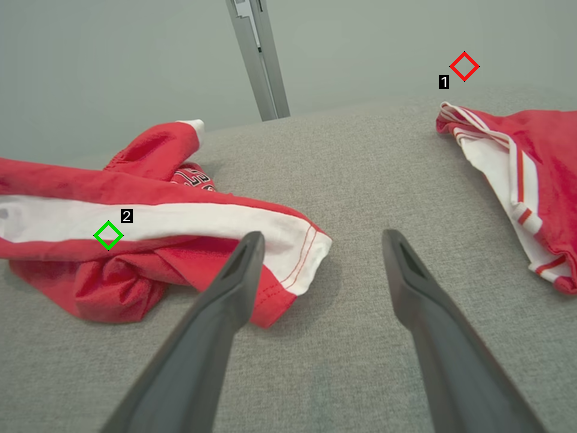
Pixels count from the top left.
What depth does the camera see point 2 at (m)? 0.189m
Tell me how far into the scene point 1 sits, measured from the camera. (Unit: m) 0.643m
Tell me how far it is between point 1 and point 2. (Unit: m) 0.776m
